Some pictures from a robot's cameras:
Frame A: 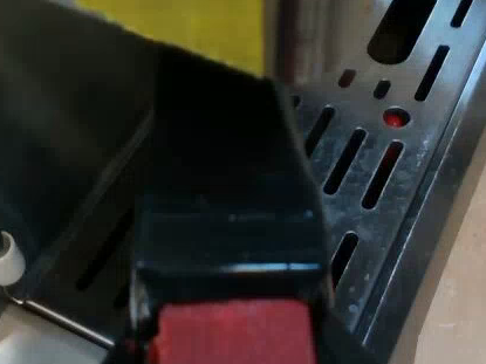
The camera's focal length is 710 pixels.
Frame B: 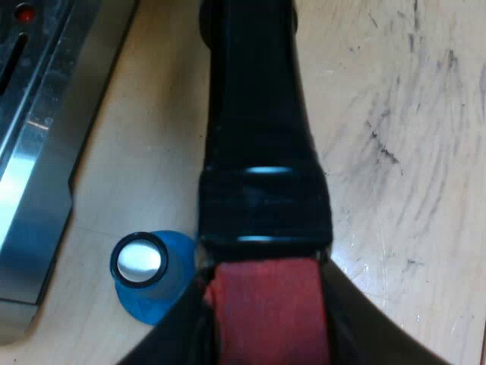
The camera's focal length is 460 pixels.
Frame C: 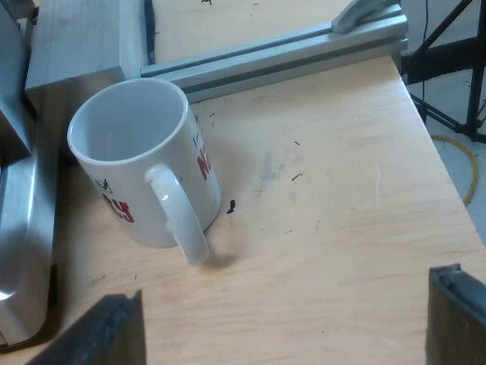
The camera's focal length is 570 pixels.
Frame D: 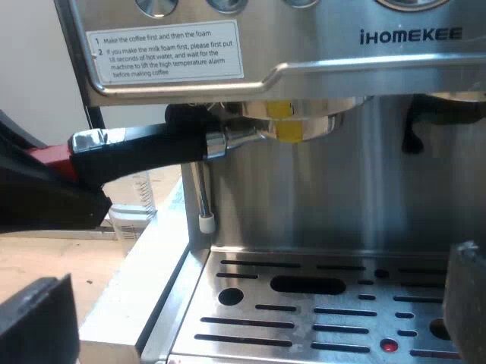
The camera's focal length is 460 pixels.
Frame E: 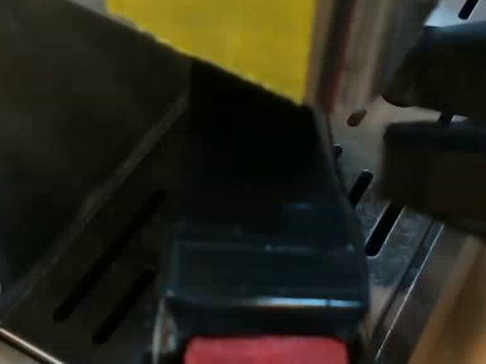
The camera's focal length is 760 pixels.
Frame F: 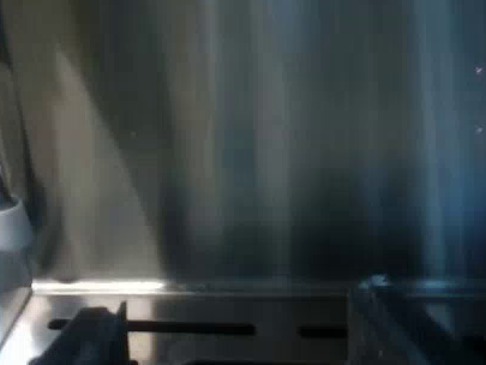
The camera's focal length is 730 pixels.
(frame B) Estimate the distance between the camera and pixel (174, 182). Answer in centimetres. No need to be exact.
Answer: approx. 28 cm
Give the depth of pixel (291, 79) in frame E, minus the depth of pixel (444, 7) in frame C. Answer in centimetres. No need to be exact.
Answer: -133 cm
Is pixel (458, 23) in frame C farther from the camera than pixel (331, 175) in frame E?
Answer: yes
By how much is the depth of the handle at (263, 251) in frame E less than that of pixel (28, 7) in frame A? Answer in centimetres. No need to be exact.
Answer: 12 cm
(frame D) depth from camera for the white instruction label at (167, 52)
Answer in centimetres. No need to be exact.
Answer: approx. 21 cm
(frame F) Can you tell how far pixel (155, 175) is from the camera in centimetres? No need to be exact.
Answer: approx. 22 cm
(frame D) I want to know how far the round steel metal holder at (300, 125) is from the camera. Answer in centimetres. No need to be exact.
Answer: approx. 26 cm
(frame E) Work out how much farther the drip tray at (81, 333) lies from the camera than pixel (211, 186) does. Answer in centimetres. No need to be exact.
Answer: approx. 15 cm
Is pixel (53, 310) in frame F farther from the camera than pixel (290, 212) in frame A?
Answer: yes
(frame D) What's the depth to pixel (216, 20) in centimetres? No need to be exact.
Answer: approx. 20 cm
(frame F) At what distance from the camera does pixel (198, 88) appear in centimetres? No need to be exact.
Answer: approx. 20 cm
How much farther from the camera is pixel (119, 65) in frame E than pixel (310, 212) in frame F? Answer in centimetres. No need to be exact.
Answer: 5 cm
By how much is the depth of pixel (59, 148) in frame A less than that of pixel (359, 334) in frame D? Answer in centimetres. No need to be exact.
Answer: 6 cm
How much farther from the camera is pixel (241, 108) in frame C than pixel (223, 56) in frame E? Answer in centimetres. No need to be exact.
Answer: 42 cm
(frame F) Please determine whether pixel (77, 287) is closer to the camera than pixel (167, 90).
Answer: no
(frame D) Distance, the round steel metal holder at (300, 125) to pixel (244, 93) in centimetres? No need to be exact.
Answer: approx. 6 cm
